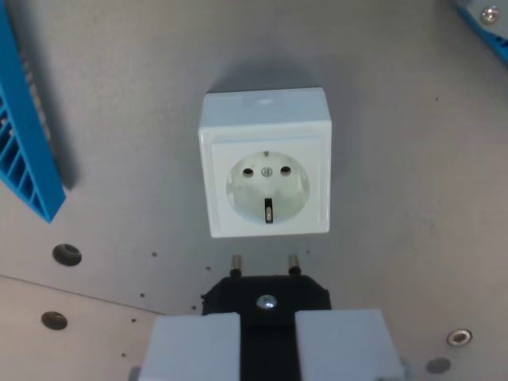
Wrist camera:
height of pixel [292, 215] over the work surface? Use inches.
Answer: 1.9 inches
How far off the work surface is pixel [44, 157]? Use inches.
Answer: 0.6 inches
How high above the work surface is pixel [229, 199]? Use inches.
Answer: 1.9 inches
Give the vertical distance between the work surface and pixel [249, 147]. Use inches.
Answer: 2.0 inches
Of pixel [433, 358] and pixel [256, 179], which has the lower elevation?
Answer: pixel [433, 358]
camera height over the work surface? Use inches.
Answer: 9.8 inches
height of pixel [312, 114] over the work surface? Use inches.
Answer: 1.4 inches
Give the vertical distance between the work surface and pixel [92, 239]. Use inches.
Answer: 0.0 inches
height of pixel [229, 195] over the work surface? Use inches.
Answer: 1.9 inches
